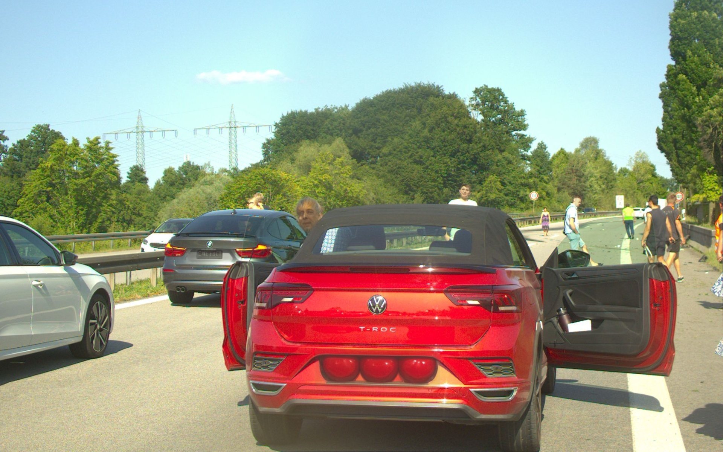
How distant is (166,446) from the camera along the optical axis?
325 inches

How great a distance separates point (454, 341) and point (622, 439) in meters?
1.88

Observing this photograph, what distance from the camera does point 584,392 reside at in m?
10.6

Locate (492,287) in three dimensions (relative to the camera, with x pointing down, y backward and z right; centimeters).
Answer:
(38, -736, 76)

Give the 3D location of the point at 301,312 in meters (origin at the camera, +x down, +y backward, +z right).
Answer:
(0.53, -7.51, -0.34)

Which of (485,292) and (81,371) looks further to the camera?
(81,371)

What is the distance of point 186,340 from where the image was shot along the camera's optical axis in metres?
14.6

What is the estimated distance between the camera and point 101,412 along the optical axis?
31.6 ft

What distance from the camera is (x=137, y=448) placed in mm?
8135

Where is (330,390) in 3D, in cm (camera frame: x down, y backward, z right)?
(96, -736, -17)

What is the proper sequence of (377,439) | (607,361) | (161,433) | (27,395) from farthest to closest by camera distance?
(27,395) → (607,361) → (161,433) → (377,439)

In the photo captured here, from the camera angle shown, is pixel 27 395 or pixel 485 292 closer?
pixel 485 292

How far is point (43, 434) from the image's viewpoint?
28.4ft

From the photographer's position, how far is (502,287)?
7.41m

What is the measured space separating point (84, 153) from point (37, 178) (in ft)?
12.1

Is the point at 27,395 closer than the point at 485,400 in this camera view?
No

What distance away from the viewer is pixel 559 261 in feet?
32.2

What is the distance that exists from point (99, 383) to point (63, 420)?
1779mm

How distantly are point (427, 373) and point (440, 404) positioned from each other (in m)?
0.21

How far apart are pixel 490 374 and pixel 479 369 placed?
0.15 metres

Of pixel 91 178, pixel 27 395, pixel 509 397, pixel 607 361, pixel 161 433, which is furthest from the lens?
pixel 91 178

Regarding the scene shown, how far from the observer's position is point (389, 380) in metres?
7.41

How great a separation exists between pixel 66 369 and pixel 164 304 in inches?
298
